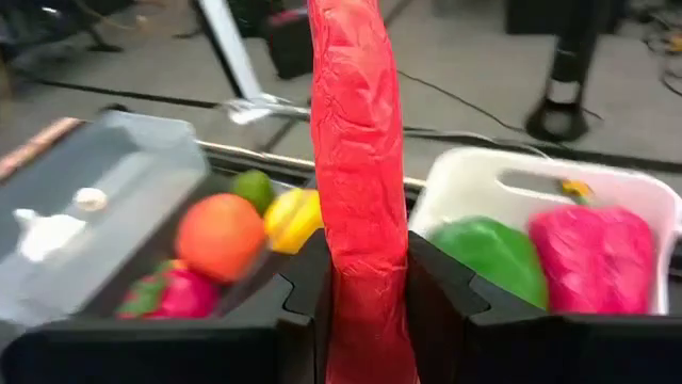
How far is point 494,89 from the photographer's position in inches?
74.10

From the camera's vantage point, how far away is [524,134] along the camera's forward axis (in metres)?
1.59

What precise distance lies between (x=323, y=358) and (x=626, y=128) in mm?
1918

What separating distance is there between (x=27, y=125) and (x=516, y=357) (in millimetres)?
3943

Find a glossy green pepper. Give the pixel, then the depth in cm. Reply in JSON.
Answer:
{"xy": [500, 259], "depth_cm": 20.2}

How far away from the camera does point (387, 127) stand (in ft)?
0.27

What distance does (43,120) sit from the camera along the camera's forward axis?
2900 millimetres

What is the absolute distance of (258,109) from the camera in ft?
7.19

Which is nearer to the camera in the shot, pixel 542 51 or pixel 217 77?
pixel 542 51

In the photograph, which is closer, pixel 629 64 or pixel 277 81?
pixel 629 64

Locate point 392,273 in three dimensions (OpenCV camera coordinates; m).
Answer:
(0.013, 0.021, 0.087)

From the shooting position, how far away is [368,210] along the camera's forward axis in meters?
0.09

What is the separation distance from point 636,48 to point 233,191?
242.8 centimetres

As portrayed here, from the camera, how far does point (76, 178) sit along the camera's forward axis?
0.47m

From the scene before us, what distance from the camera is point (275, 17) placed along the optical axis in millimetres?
2271

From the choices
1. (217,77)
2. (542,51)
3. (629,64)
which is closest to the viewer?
(629,64)

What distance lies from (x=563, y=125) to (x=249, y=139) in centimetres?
158.2

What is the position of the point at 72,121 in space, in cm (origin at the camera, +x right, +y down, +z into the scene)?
(-51.3, -13.4, 66.0)
